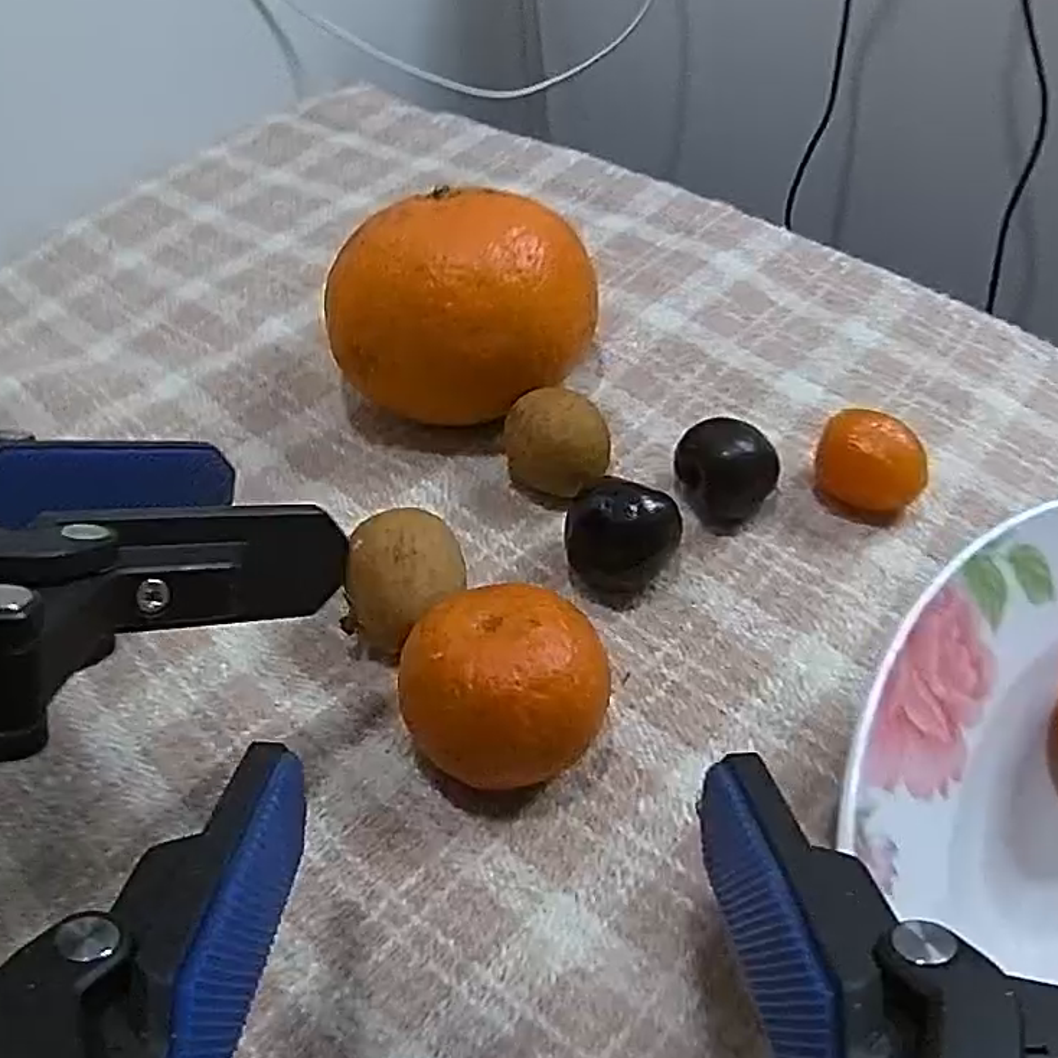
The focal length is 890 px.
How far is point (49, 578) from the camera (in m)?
0.105
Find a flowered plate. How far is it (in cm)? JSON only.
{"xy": [949, 699], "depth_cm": 14.4}
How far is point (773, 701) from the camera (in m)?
0.177
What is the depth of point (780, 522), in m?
0.209
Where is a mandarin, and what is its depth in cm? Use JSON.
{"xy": [503, 683], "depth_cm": 15.2}
